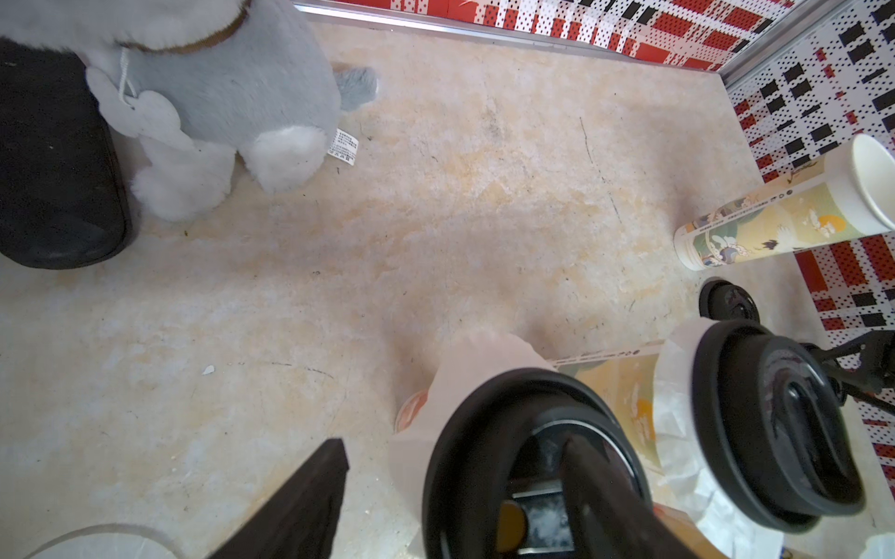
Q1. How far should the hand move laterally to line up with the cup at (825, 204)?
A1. 13.3 inches to the right

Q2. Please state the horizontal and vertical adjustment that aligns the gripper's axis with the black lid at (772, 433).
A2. 5.2 inches to the right; 1.0 inches down

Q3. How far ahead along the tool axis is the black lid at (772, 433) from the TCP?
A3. 1.0 inches

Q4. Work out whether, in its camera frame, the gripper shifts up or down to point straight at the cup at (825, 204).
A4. Up

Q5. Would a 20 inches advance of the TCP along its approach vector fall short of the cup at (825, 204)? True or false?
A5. False

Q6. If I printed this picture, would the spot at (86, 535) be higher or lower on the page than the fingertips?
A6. Lower

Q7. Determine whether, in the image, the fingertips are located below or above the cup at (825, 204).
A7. Below

